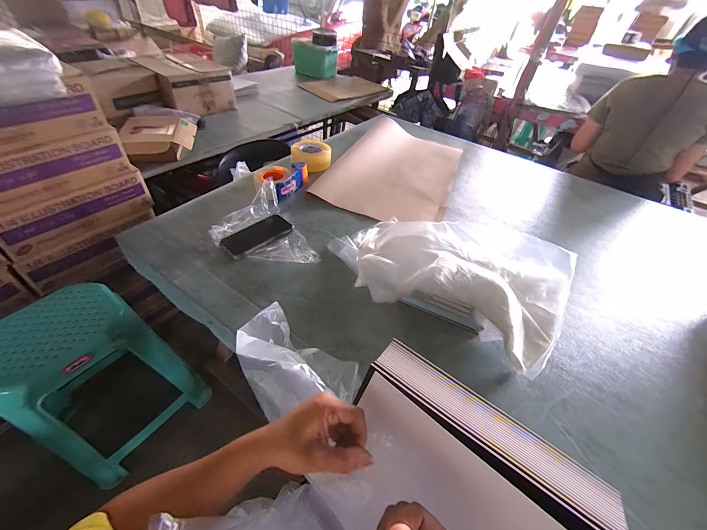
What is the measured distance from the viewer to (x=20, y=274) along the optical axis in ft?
3.281

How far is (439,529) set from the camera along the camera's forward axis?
24.7 cm

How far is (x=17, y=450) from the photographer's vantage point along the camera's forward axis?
1.214 meters

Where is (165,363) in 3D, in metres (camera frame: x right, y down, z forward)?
(-0.698, 0.367, 1.109)

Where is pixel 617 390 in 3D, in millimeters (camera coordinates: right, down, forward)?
(475, 225, 537)

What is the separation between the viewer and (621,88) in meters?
1.252

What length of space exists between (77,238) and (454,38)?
2424mm

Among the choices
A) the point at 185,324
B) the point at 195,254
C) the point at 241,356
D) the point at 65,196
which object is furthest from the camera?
the point at 185,324

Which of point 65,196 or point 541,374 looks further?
point 65,196

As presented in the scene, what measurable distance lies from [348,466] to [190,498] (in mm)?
165

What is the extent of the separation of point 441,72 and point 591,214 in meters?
1.604

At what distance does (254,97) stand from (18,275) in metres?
1.574

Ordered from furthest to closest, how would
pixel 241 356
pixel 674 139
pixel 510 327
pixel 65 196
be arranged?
pixel 674 139
pixel 65 196
pixel 510 327
pixel 241 356

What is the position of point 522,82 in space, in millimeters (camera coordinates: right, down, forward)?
(988, -1067, 1743)

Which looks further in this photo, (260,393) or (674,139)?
(674,139)

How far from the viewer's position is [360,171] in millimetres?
1020

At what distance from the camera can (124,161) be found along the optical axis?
3.463 ft

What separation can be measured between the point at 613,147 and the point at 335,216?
130.7cm

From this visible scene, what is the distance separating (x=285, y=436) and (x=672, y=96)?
1.717 meters

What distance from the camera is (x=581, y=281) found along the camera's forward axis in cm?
73.0

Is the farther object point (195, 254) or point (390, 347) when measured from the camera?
point (195, 254)

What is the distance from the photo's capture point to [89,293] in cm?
96.4

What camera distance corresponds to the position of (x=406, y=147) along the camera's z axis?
1.161 metres
